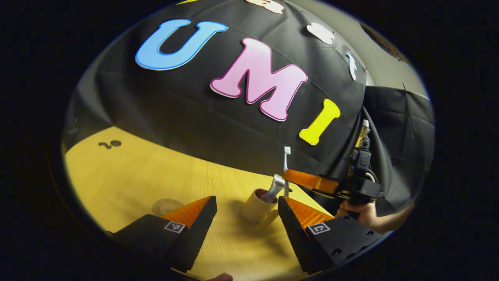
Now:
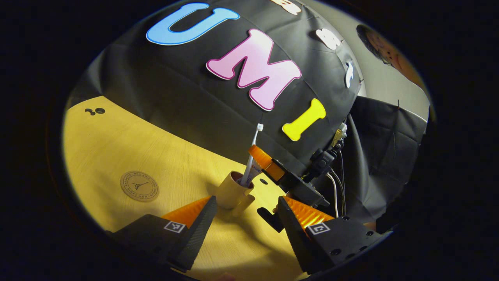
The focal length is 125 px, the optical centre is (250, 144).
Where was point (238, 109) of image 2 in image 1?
[253, 125]
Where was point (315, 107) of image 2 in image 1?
[329, 107]
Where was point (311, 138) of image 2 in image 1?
[330, 139]
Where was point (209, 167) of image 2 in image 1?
[235, 186]
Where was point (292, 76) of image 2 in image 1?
[299, 80]
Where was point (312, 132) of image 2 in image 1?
[331, 132]
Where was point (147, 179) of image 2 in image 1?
[177, 204]
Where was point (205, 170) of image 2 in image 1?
[230, 189]
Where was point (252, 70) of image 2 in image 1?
[258, 82]
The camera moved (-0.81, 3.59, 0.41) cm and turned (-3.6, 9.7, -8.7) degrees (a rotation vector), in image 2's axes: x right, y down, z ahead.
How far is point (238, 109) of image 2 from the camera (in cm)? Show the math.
In image 1: (253, 125)
Lens distortion: too large to triangulate
Depth by eye ~ 50.2 cm
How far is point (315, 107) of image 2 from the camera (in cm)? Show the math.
In image 1: (329, 107)
Lens distortion: too large to triangulate
Depth by eye ~ 63.5 cm
